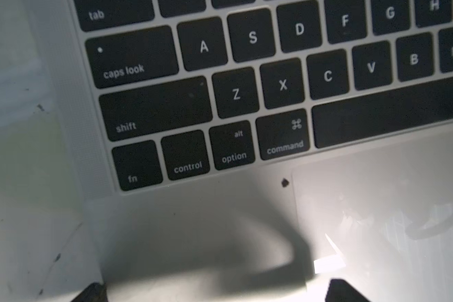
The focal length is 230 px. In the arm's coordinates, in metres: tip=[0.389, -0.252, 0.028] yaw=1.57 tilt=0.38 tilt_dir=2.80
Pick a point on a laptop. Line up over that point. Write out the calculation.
Laptop: pixel (217, 218)
Spot straight below the gripper: (216, 274)
Gap right in the image: about 0.000 m
Gap up in the image: about 0.024 m
Image right, in the arm's axes = (cos(yaw), sin(yaw)) = (cos(1.57), sin(1.57)) = (0.001, 1.000)
Image up, in the arm's axes = (-sin(yaw), cos(yaw)) = (-1.000, 0.001)
Move = gap right * image right + gap up * image up = 0.000 * (0.001, 1.000) + 0.024 * (-1.000, 0.001) = (-0.024, 0.000) m
Goal = tip + move = (0.389, -0.252) + (-0.024, 0.000) = (0.365, -0.252) m
Distance to move = sqrt((-0.024)^2 + 0.000^2) = 0.024 m
Lined up before the move (within 0.02 m)? 0.024 >= 0.02, so no
